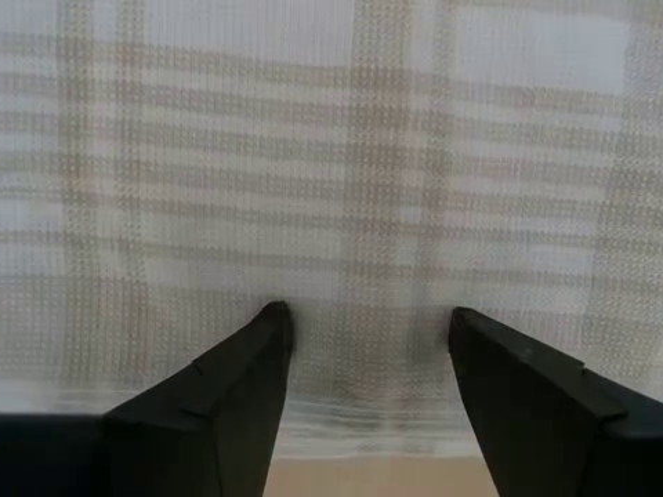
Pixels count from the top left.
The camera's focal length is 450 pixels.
Input: Report the depth value at the spot at pixel (470, 94). Report lengths in cm.
Output: 10.0
Input: Could you estimate how far the spot at pixel (147, 195) is from the camera (cm)?
Output: 9.7
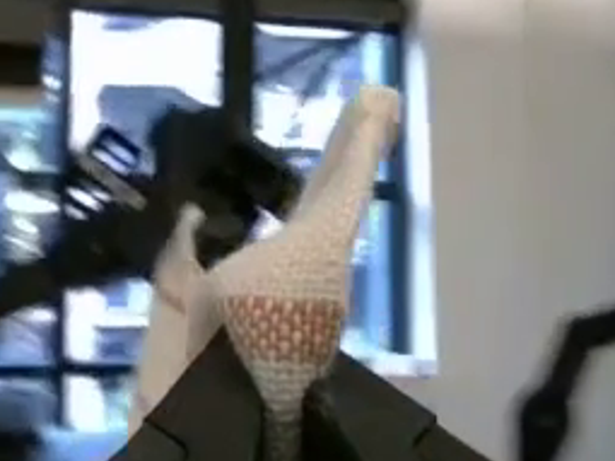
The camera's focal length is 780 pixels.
Input: Report the depth value at the spot at pixel (32, 83). Report lengths in cm.
Output: 323.7
Input: Could you estimate how far the spot at pixel (413, 22) is from the camera (cm)?
Output: 362.8
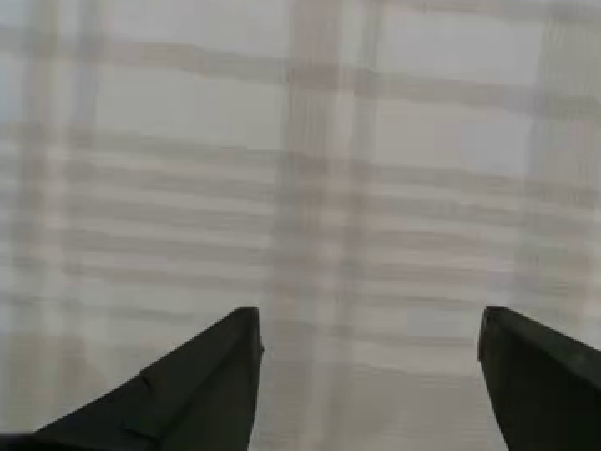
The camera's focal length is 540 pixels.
Input: Report the depth value at the spot at pixel (101, 281). Report lengths in cm.
Output: 13.6
Input: Could you estimate how far the spot at pixel (209, 289) is from the camera (cm)?
Output: 13.8
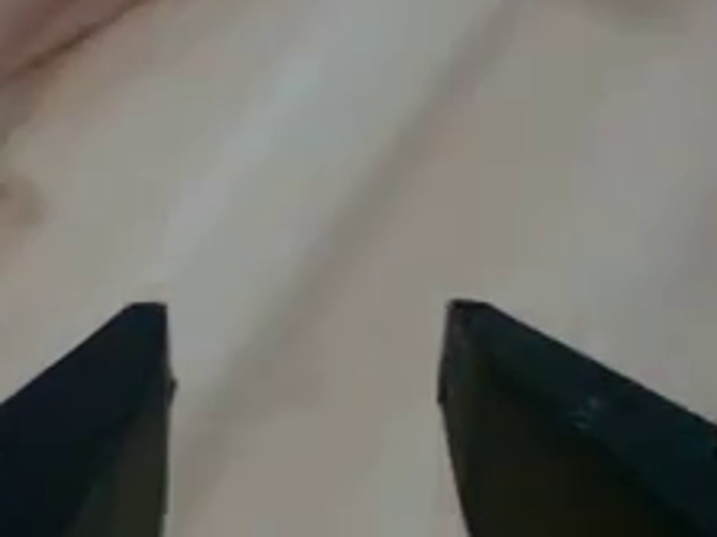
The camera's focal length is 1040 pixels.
Input: Report the depth value at the spot at pixel (178, 416). Report lengths in cm.
Output: 28.1
Input: Could you estimate how far the spot at pixel (43, 91) is from the camera (cm)?
Output: 32.1
